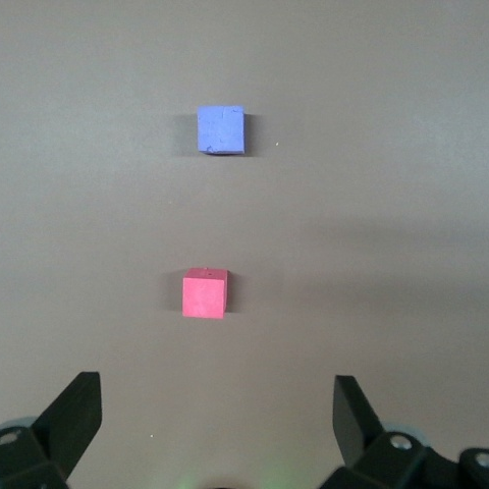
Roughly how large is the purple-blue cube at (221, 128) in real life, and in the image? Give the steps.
Actual size: about 6.3 cm
Opposite edges: (221, 106), (221, 154)
Size in the image = 154 - 106 = 48 px
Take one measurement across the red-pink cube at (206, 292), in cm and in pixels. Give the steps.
Actual size: about 6.3 cm
Opposite edges: (182, 291), (226, 294)
Size in the image = sqrt((226 - 182)^2 + (294 - 291)^2) = 44 px
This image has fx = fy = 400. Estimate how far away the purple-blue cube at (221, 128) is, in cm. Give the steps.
Distance from the camera = focal length * actual size / size in the image = 400 * 6.3 / 48 = 52.5 cm
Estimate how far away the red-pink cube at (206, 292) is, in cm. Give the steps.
Distance from the camera = focal length * actual size / size in the image = 400 * 6.3 / 44 = 57.3 cm
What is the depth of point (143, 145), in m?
0.594
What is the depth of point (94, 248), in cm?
62.4
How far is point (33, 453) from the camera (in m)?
0.105
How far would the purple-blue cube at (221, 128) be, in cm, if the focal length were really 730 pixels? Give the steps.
Distance from the camera = focal length * actual size / size in the image = 730 * 6.3 / 48 = 95.8 cm
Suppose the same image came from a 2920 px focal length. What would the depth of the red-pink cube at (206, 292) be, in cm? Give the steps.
Distance from the camera = focal length * actual size / size in the image = 2920 * 6.3 / 44 = 418.1 cm
